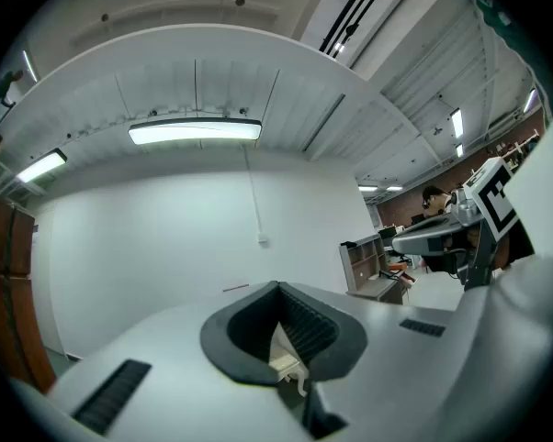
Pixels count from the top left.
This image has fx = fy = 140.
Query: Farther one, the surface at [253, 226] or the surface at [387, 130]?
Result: Of the two, the surface at [253, 226] and the surface at [387, 130], the farther is the surface at [387, 130].
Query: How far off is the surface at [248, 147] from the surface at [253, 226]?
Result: The surface at [253, 226] and the surface at [248, 147] are 1.08m apart.
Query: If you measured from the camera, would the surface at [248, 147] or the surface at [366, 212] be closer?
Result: Of the surface at [248, 147] and the surface at [366, 212], the lower depth value goes to the surface at [248, 147].
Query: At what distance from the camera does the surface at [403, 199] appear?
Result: The surface at [403, 199] is at a depth of 4.26m.
